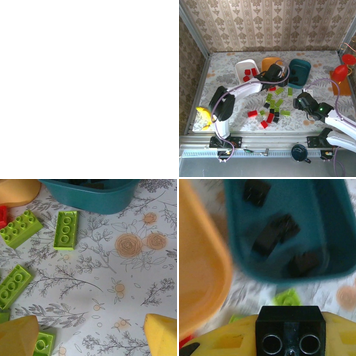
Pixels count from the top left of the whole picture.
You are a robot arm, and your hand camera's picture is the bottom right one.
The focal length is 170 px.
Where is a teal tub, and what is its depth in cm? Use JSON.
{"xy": [304, 199], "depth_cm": 28.8}
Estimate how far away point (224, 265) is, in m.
0.15
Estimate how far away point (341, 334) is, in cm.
6.9
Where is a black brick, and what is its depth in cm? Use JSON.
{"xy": [291, 323], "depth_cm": 6.5}
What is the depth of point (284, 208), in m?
0.27
